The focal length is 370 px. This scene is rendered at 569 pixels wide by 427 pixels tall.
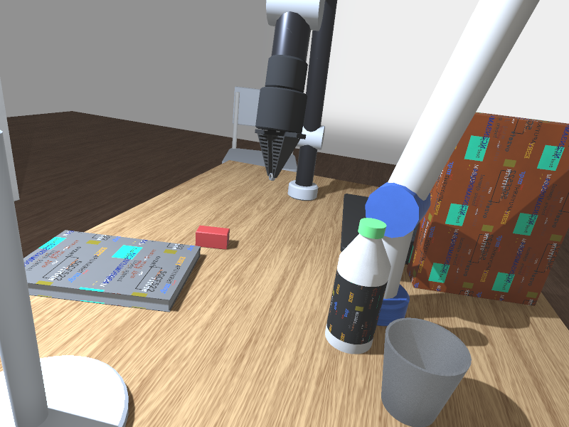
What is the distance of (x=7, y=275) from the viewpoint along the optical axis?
0.840 feet

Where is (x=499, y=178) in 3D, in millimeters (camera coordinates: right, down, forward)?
(315, -50, 541)

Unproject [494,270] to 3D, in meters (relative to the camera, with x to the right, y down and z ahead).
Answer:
(0.337, 0.091, 0.592)

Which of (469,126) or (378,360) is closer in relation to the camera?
(378,360)

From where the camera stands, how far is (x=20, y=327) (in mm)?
274

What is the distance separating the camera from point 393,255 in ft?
1.604

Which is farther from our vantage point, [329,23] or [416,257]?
[329,23]

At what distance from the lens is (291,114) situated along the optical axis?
1.544 feet

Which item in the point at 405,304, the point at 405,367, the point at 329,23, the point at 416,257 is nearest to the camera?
the point at 405,367

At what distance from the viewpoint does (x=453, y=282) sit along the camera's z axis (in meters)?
0.607

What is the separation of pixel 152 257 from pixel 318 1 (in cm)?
42.8

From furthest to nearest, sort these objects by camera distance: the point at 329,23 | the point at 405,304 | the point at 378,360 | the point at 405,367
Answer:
the point at 329,23 > the point at 405,304 > the point at 378,360 > the point at 405,367

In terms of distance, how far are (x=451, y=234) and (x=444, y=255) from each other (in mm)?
37

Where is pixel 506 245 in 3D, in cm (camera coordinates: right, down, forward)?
(34.5, 5.0, 57.6)

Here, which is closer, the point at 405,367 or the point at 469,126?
the point at 405,367

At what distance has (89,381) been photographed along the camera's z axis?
0.358m

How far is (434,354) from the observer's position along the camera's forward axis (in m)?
0.397

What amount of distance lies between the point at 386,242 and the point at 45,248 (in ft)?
1.658

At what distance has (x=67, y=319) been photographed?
455 mm

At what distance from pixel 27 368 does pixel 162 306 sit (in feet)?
0.669

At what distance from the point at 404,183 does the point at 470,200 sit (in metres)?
0.169

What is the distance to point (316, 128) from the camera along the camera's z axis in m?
0.911

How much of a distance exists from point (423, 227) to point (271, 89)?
0.337 meters
